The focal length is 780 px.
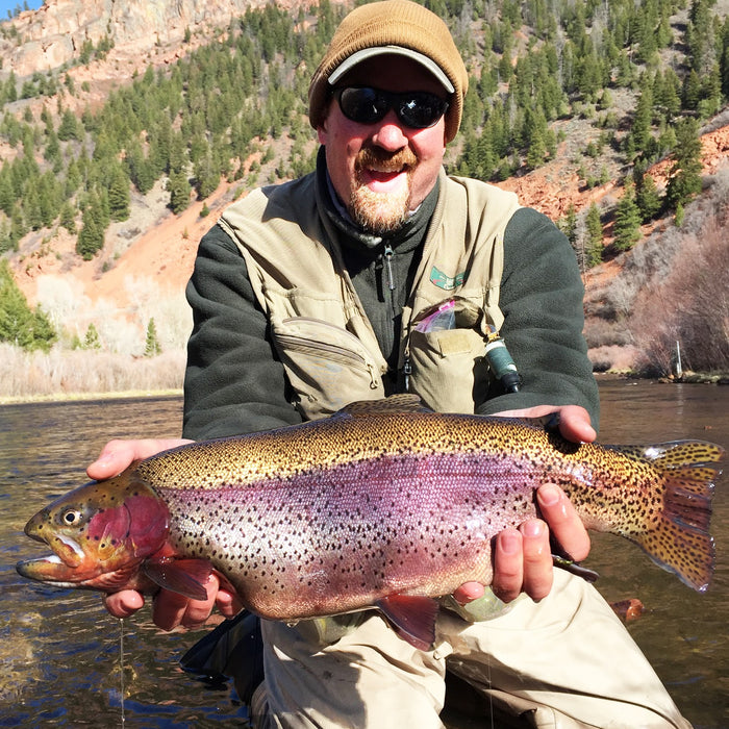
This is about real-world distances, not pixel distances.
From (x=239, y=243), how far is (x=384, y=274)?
0.67 m

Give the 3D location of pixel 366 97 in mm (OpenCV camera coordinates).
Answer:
(6, -1106, 3232)

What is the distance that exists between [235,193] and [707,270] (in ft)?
202

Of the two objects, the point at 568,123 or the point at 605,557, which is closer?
the point at 605,557

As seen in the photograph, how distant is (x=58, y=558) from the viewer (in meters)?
2.26

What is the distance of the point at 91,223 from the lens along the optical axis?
254 ft

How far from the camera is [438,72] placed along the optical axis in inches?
126

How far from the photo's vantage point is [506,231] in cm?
337

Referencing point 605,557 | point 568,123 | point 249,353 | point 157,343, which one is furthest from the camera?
point 568,123

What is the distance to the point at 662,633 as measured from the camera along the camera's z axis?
3.76 metres

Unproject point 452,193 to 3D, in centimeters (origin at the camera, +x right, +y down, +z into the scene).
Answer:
(40, -77, 350)

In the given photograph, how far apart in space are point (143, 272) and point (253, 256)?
73.2m

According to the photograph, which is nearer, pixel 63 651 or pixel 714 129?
pixel 63 651

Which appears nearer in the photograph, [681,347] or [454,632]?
[454,632]

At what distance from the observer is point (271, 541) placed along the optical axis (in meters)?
2.29

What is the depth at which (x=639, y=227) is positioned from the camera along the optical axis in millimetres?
49406

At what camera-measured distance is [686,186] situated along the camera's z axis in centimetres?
4653

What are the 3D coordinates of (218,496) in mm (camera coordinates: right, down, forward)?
(-438, 395, 2338)

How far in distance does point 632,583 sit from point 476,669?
1979mm

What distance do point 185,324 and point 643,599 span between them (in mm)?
50579

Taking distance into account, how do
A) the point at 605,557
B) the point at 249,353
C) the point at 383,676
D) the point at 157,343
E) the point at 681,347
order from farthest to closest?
the point at 157,343, the point at 681,347, the point at 605,557, the point at 249,353, the point at 383,676

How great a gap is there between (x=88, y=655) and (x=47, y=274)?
80178 millimetres

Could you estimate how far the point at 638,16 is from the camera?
7512 cm
